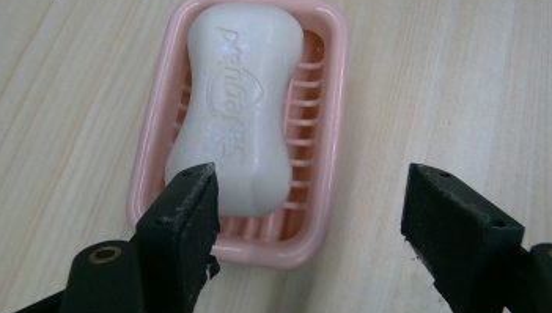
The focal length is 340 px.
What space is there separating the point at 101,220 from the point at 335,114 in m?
0.128

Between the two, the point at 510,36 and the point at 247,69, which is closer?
the point at 247,69

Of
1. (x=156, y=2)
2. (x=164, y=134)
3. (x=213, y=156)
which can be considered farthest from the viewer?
(x=156, y=2)

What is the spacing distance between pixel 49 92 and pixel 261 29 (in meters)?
0.134

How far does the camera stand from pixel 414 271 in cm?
15.8

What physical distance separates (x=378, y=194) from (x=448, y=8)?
0.111 m

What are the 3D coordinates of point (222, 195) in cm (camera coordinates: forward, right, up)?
(12.8, -2.0, -1.5)

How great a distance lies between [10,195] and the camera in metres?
0.181

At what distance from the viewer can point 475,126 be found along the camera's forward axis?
0.563ft

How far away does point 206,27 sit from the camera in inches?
5.55

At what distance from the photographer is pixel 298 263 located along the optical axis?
13.2 cm

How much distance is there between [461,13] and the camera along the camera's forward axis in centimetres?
18.6

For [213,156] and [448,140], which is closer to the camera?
[213,156]

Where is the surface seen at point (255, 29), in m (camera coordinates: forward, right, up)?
(0.140, -0.008, 0.052)

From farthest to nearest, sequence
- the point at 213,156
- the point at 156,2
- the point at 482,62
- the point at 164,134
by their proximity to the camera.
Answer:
the point at 156,2 → the point at 482,62 → the point at 164,134 → the point at 213,156

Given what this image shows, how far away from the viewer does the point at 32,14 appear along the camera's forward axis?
0.207 metres

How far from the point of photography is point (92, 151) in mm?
183

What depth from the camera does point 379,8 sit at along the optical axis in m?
0.191

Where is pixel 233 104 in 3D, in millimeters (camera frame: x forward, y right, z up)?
(132, -16, 20)

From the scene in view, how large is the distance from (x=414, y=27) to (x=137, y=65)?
154 mm

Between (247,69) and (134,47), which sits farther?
(134,47)

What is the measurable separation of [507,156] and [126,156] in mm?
194

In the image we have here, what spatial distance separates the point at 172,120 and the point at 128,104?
0.046m
